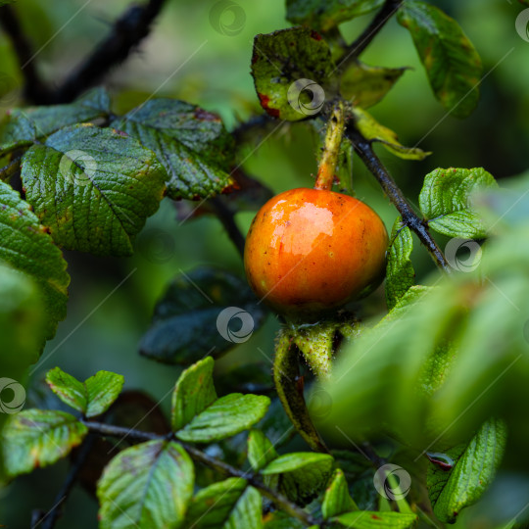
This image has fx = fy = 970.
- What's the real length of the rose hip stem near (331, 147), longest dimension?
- About 1.6cm
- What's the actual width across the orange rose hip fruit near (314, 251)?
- About 2.4cm
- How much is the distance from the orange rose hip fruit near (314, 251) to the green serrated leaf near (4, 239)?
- About 4.9cm
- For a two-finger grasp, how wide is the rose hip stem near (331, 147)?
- About 0.3cm
